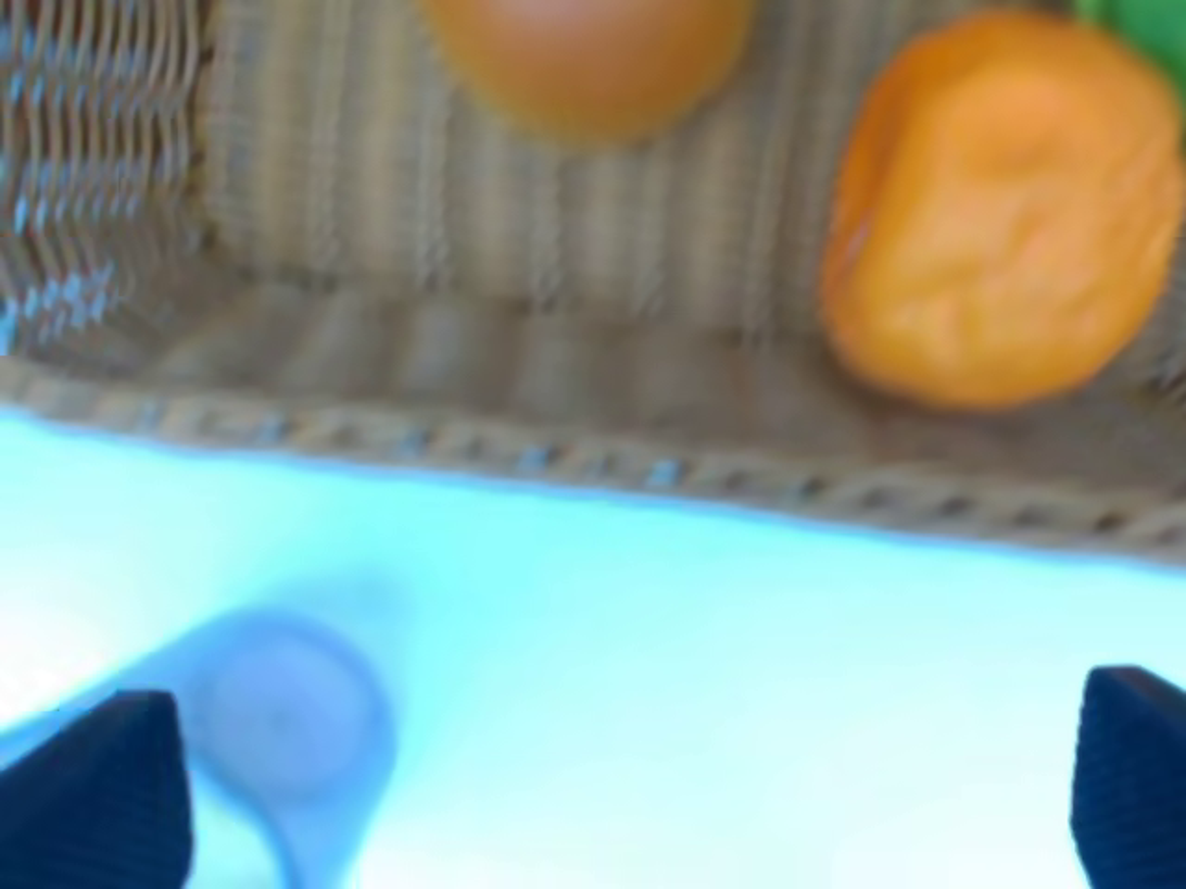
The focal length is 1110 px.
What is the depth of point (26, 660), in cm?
27.8
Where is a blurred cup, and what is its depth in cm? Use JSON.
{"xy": [280, 725], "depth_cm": 27.6}
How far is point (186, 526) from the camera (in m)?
0.275
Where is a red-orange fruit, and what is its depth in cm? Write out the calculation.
Pixel: (584, 56)
Edges: (456, 71), (729, 71)
Apparent size = 729 - 456 = 273 px
Physical size ≈ 5.2 cm
Depth = focal length · physical size / apparent size = 1110 · 5.2 / 273 = 21.1 cm
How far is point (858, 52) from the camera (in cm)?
24.1
